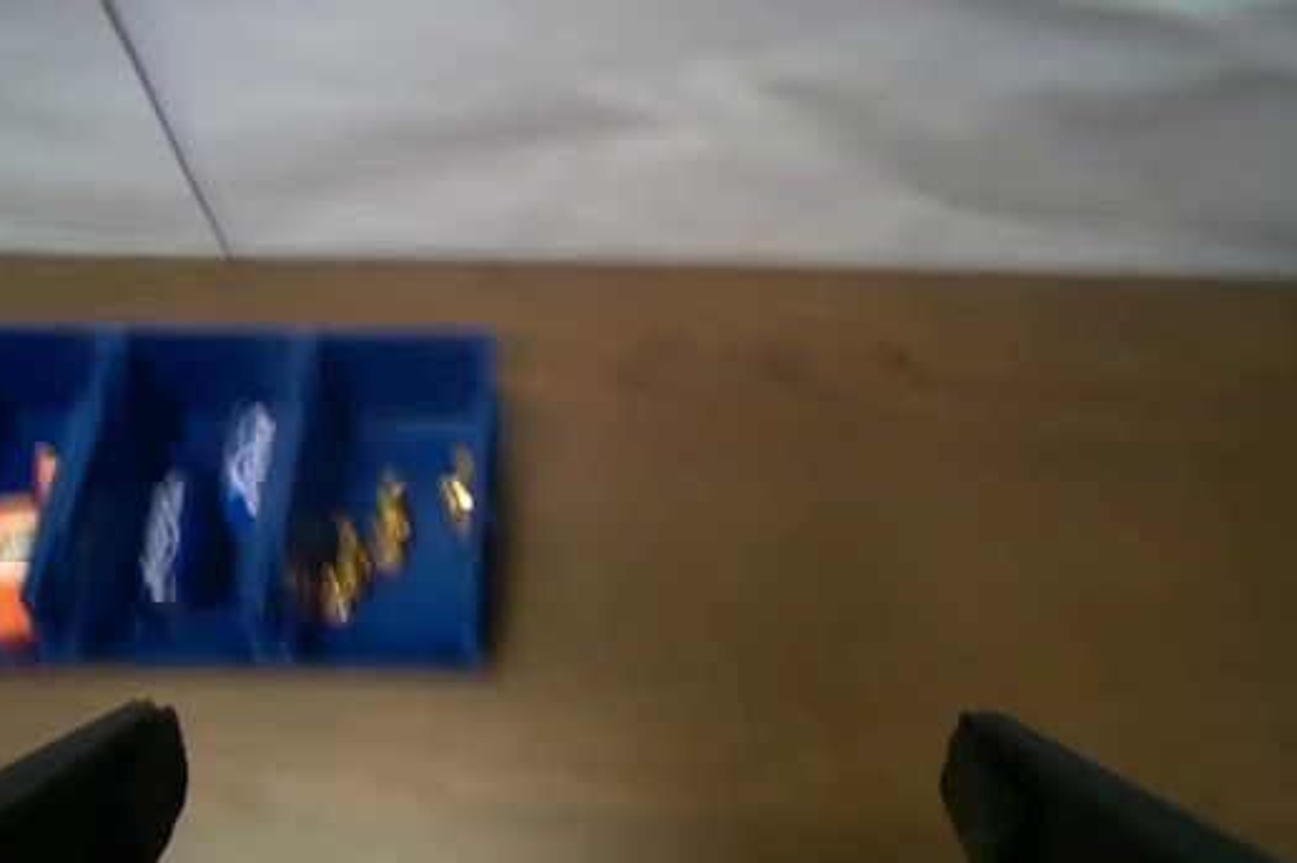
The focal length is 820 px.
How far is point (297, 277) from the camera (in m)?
0.55
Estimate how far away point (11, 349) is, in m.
0.42
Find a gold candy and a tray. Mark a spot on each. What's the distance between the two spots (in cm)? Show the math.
Gold candy: pixel (390, 523), depth ≈ 45.3 cm
Tray: pixel (121, 397), depth ≈ 41.3 cm
Difference in the image plane ≈ 14.3 cm
Depth difference = 45.3 - 41.3 = 4.0 cm
Total distance = √(difference in the image plane² + depth difference²) = √(14.3² + 4.0²) = 14.8 cm
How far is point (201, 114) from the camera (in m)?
0.45
